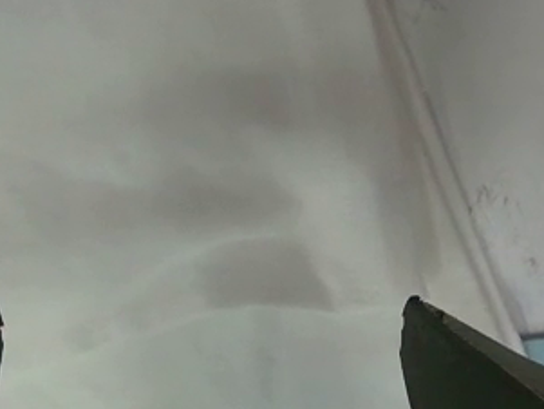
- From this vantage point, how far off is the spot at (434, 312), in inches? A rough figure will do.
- I'd say 5 in.
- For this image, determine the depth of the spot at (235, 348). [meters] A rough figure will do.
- I'd estimate 0.22 m.
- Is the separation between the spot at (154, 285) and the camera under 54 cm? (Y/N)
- Y.
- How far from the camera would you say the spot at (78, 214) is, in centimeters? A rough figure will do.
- That's 21 cm.
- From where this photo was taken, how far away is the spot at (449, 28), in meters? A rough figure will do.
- Roughly 0.19 m.
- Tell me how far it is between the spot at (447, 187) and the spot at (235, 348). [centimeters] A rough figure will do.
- Just about 8 cm.
